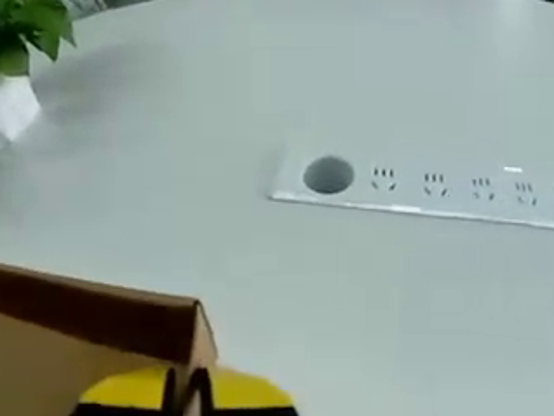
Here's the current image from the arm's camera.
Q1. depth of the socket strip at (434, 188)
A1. About 272 millimetres from the camera.

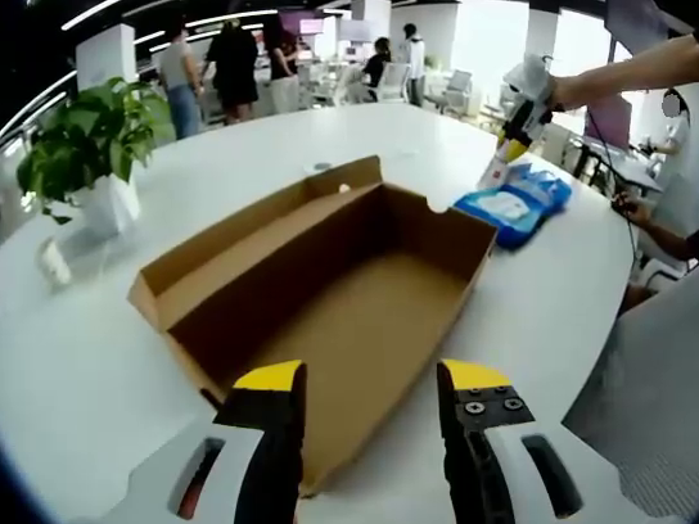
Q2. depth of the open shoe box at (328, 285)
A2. About 318 millimetres from the camera.

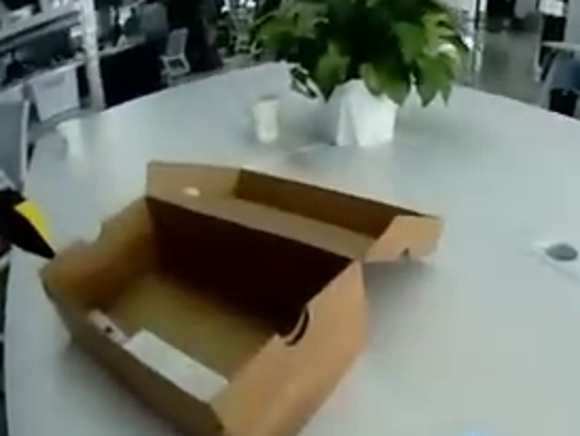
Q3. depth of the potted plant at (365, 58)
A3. About 677 millimetres from the camera.

